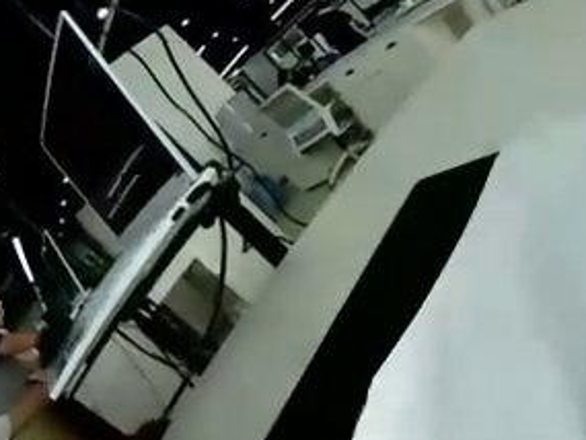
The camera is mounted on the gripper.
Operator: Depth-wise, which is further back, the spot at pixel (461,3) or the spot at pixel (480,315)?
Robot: spot at pixel (461,3)
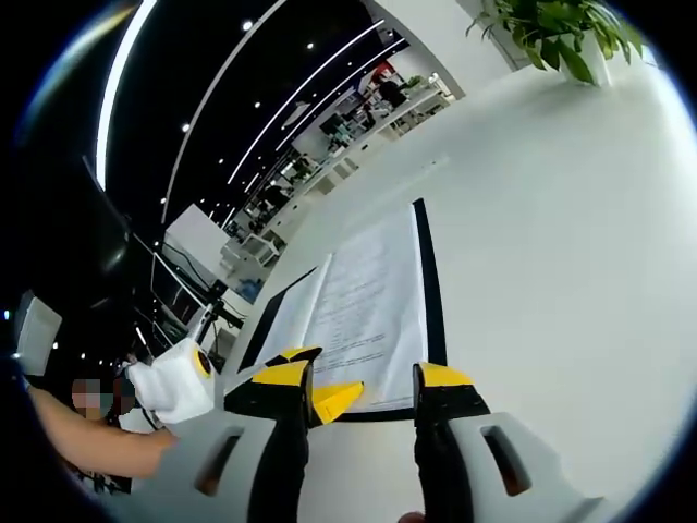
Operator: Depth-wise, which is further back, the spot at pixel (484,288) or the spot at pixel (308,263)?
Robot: spot at pixel (308,263)
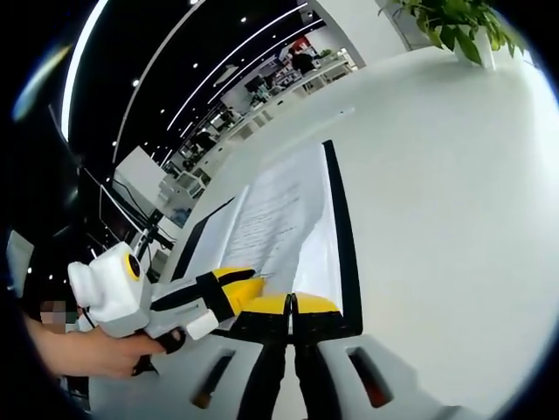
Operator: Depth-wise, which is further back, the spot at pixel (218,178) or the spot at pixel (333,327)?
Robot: spot at pixel (218,178)
